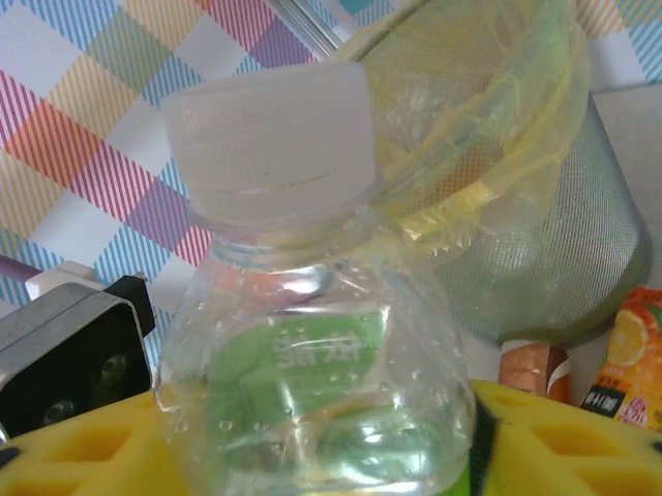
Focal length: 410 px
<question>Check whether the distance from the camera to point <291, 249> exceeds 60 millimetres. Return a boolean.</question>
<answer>True</answer>
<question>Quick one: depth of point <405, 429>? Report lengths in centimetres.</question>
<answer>7.3 centimetres</answer>
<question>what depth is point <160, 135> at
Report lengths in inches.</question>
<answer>24.6 inches</answer>
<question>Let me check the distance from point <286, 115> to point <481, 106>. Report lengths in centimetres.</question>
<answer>16.2 centimetres</answer>
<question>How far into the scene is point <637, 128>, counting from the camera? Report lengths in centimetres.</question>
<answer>46.1 centimetres</answer>
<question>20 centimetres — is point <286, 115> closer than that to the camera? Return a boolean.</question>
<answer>True</answer>
